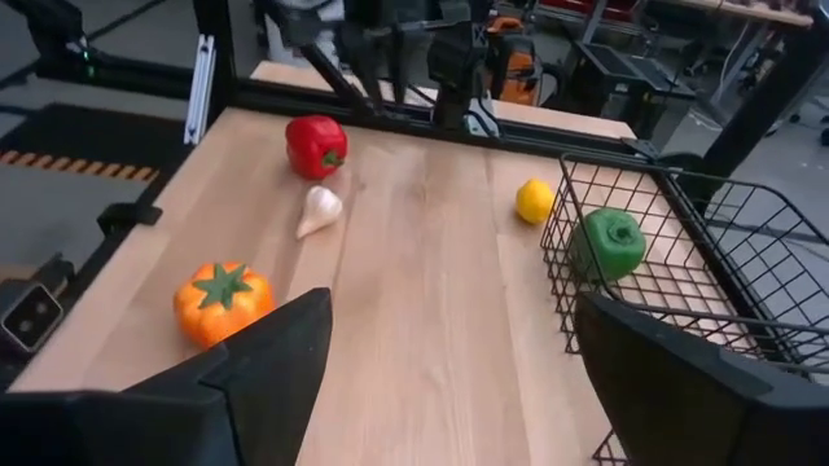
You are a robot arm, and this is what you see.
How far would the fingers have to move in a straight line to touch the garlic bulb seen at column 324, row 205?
About 394 mm
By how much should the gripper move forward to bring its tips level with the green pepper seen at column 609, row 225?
About 356 mm
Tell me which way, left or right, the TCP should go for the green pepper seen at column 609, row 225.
Right
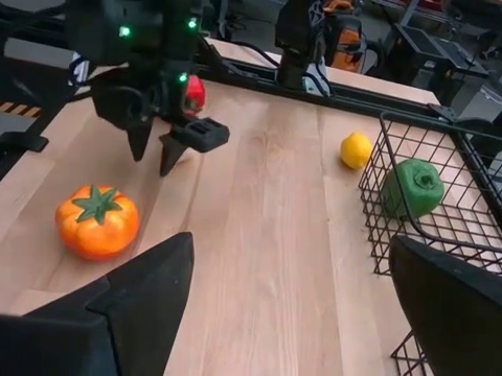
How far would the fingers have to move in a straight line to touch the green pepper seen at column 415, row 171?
About 420 mm
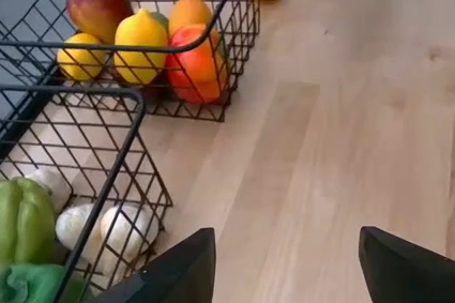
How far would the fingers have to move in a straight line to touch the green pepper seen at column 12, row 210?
About 265 mm
